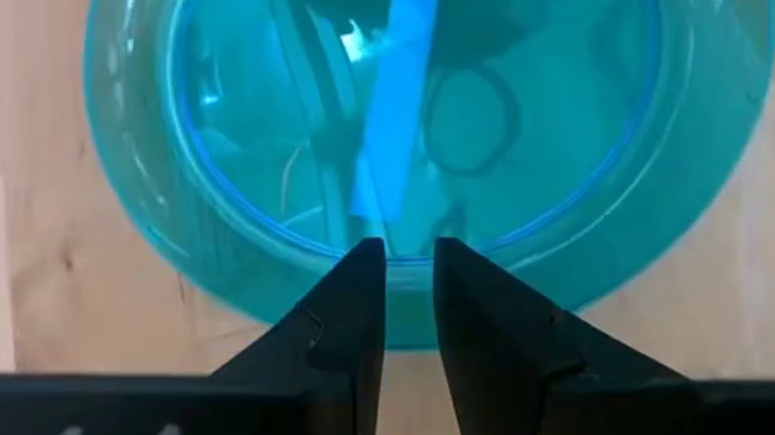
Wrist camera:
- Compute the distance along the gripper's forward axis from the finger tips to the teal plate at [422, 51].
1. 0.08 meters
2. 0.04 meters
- 2. 0.04 meters
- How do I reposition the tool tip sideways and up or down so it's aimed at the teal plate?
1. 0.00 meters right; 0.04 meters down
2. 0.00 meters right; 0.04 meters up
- 2. 0.00 meters right; 0.04 meters up
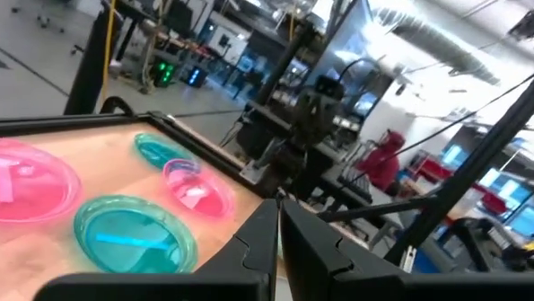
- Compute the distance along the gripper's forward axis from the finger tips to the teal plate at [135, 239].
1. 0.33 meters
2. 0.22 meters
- 2. 0.22 meters
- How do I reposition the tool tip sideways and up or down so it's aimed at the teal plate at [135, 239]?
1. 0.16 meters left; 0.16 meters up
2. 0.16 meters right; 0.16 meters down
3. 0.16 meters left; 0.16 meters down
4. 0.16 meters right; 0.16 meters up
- 3. 0.16 meters left; 0.16 meters down
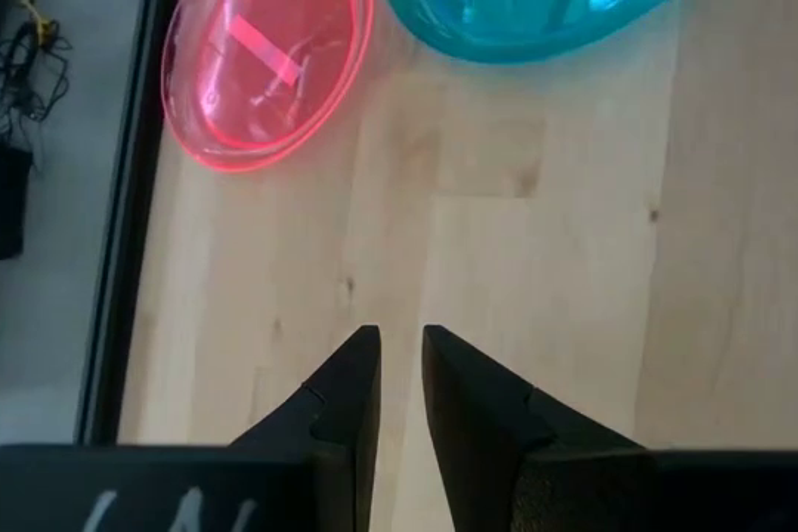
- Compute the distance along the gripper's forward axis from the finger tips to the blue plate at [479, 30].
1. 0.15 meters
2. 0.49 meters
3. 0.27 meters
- 1. 0.15 meters
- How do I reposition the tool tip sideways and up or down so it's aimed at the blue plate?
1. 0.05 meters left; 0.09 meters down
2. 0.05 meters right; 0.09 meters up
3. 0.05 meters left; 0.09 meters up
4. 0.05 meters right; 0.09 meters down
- 2. 0.05 meters right; 0.09 meters up
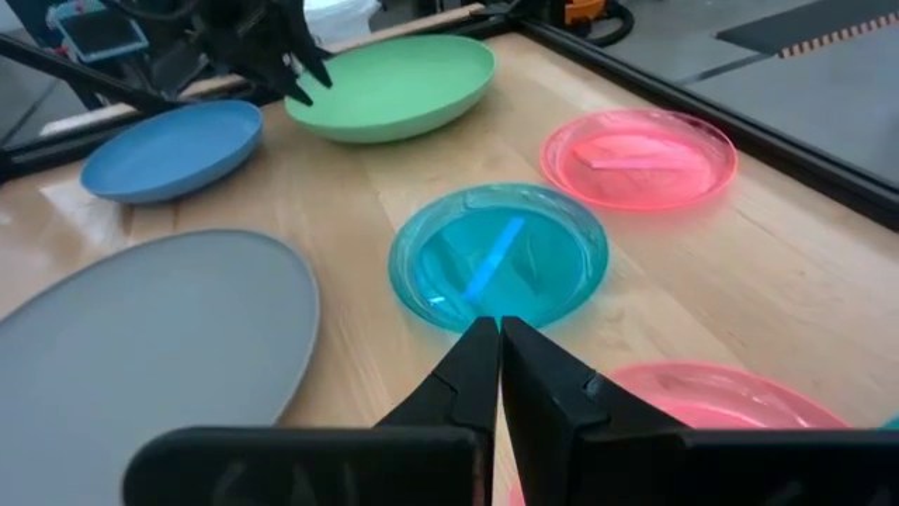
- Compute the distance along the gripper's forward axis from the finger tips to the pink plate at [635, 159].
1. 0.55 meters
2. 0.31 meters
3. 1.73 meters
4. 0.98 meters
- 2. 0.31 meters
